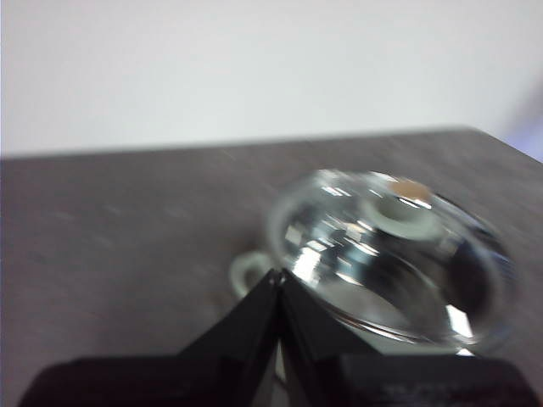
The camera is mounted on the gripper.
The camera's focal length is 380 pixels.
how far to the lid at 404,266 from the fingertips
approx. 37.5 centimeters

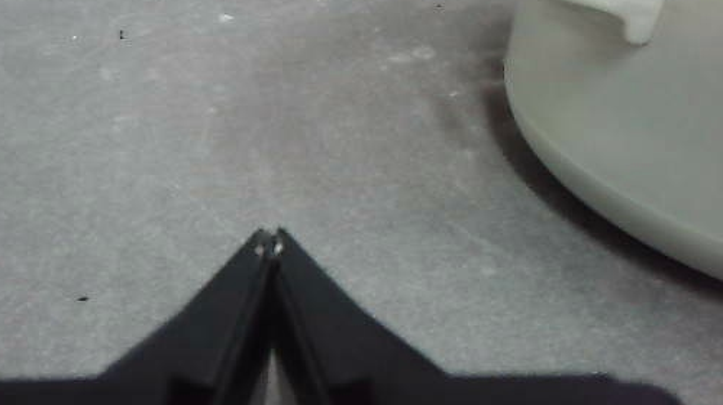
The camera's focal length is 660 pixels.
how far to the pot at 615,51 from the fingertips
approx. 17.2 centimeters

